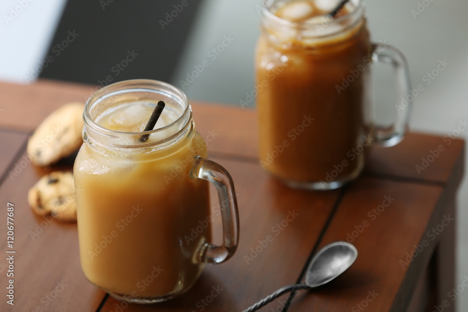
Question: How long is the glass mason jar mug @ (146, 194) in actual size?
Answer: 13.5 centimetres

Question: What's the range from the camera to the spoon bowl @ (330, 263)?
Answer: 63.0 centimetres

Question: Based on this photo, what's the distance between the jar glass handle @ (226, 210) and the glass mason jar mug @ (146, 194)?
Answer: 5.6 centimetres

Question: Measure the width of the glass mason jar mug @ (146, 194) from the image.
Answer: 9.5 centimetres

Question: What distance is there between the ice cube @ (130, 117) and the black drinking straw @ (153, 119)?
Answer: 2.5 centimetres

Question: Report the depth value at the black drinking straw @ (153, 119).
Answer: 55.5 centimetres

